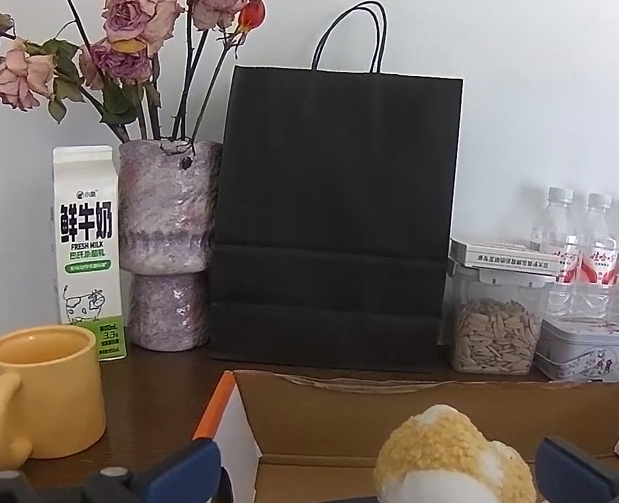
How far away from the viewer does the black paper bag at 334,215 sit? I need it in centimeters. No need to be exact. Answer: Around 53 cm
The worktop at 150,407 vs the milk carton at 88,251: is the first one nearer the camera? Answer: Yep
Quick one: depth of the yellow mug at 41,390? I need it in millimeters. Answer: Around 302 mm
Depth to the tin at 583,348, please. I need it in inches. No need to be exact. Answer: Around 20 in
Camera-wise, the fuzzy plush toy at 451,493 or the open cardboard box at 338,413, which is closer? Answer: The fuzzy plush toy
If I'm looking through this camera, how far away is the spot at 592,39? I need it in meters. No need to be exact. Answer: Around 0.58 m
